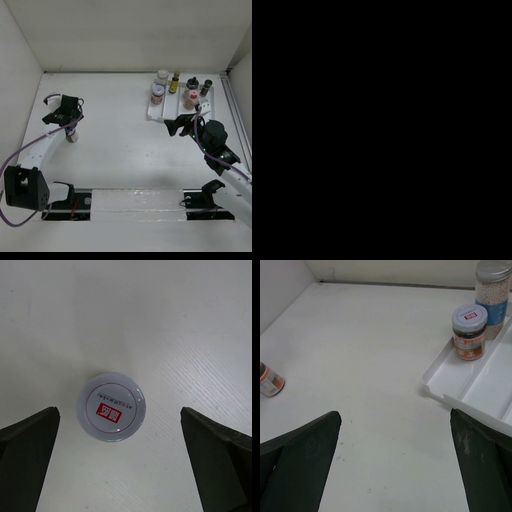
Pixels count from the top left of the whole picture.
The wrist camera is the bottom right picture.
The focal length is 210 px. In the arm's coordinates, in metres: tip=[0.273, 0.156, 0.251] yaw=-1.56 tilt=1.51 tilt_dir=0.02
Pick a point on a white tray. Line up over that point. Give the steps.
White tray: pixel (443, 397)
Where the gripper would land: (437, 482)
Offset right in the picture ≈ 0.031 m
Offset up in the picture ≈ 0.142 m
Picture right, in the arm's axes = (cos(yaw), sin(yaw)) = (cos(-1.56), sin(-1.56)) = (0.011, -1.000)
Picture up, in the arm's axes = (-sin(yaw), cos(yaw)) = (1.000, 0.011)
Move = offset right * picture right + offset up * picture up = 0.031 * (0.011, -1.000) + 0.142 * (1.000, 0.011) = (0.142, -0.029) m
Target = tip + move = (0.273, 0.156) + (0.142, -0.029) = (0.415, 0.127) m
Distance to move = sqrt(0.142^2 + (-0.029)^2) = 0.145 m
Already lined up (within 0.02 m)? 0.145 >= 0.02, so no
